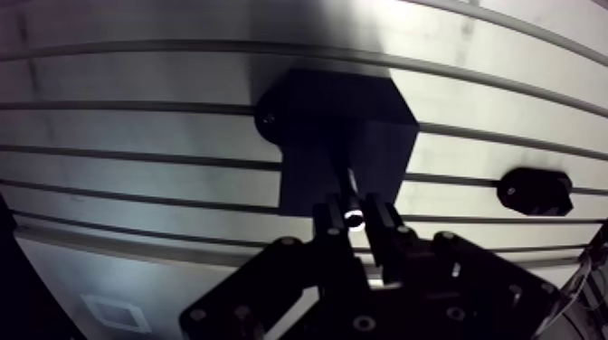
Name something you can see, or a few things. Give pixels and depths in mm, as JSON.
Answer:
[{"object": "black block", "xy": [336, 127], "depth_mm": 186}, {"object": "bolt", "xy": [349, 188], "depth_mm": 183}]

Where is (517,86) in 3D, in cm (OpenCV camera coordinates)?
(18.8, -7.3, 23.8)

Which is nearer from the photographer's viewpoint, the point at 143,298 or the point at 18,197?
the point at 18,197

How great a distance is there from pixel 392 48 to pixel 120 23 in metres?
0.19

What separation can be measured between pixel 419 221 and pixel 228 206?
0.609 ft

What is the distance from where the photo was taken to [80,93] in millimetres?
243

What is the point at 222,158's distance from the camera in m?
0.29

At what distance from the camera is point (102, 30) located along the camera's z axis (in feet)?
0.69

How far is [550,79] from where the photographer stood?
0.23 m

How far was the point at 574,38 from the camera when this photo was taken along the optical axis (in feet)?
0.66

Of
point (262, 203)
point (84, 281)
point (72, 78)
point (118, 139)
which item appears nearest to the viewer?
point (72, 78)

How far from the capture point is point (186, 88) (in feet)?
0.80

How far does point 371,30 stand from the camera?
21.5 cm

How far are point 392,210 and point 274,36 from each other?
13.7 cm

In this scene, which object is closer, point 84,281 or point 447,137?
point 447,137

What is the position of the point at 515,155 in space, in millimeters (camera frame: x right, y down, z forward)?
(209, -16, 274)

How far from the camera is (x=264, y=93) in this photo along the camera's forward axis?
0.808 ft
